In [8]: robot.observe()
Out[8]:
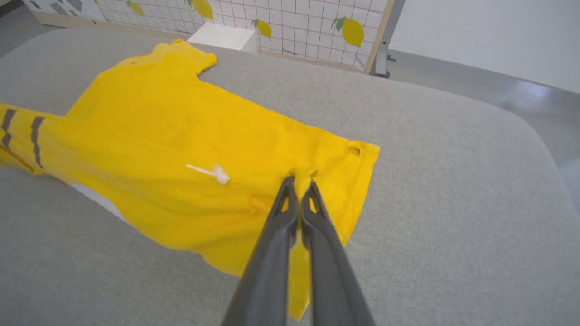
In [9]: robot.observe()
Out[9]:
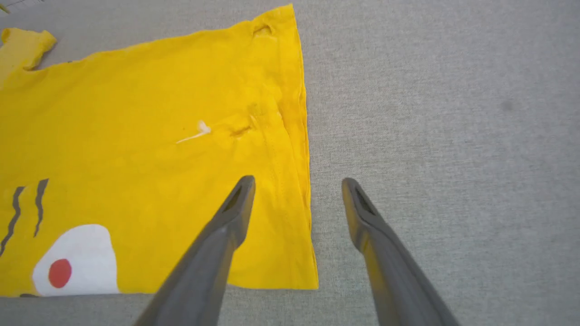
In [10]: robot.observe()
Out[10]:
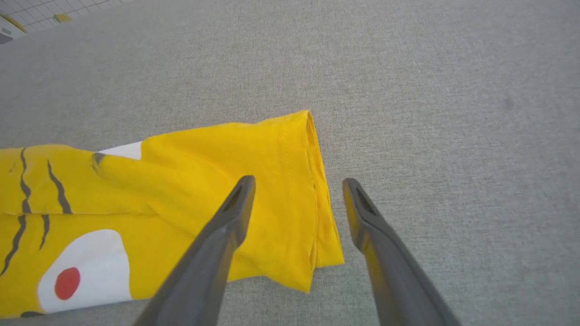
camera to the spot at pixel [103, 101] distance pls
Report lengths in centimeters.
Estimated at 22.2cm.
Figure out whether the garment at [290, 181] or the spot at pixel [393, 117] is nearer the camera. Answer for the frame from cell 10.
The garment at [290, 181] is nearer the lens.
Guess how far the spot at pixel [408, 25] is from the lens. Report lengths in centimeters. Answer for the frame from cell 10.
Somewhere near 20.4cm.
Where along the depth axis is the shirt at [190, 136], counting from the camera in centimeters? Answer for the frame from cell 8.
Depth: 29.4cm.
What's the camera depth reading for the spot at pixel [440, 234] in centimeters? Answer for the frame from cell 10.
Roughly 13.4cm from the viewpoint.
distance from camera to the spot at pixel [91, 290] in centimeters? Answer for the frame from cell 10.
The spot at pixel [91, 290] sits about 15.0cm away.
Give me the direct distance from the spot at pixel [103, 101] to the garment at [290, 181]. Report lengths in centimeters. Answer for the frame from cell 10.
I get 22.1cm.
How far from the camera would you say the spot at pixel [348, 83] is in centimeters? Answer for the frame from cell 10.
It's 18.3cm away.
